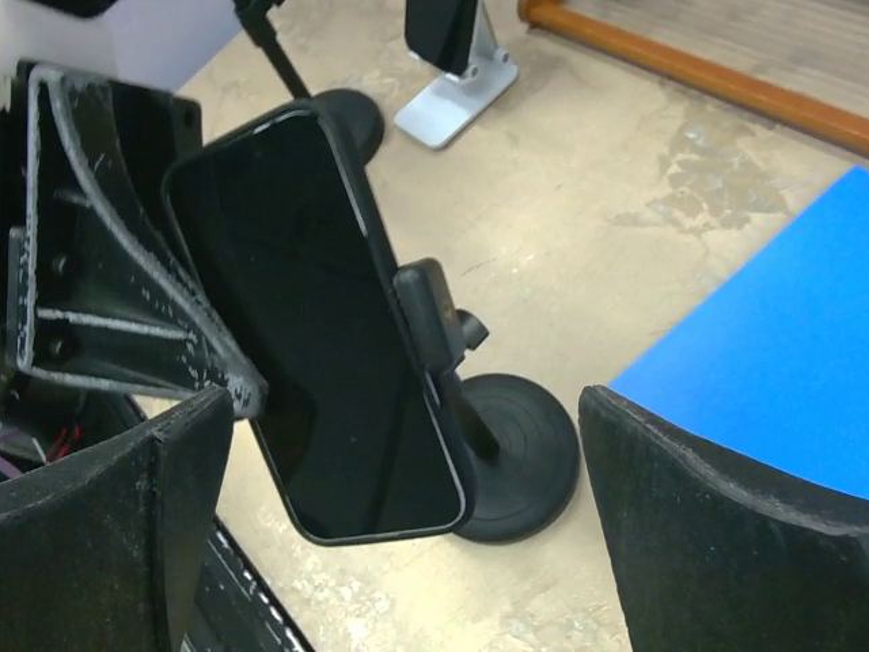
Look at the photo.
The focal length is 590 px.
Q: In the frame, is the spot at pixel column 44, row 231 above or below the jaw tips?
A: above
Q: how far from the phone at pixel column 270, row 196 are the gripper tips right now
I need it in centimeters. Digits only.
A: 8.4
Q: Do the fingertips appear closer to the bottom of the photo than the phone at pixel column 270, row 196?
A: yes
